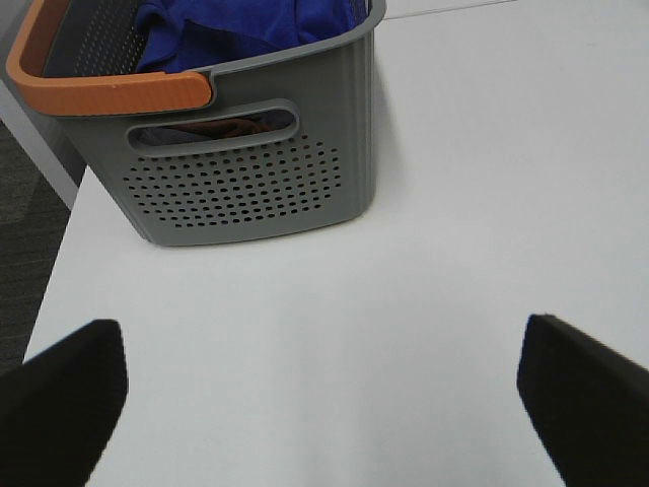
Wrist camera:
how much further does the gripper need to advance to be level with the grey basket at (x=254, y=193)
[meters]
0.285 m.
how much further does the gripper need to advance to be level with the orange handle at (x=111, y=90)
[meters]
0.218 m.
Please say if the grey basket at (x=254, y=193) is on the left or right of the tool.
Left.
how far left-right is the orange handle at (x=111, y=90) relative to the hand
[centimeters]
Left 12.7 cm.
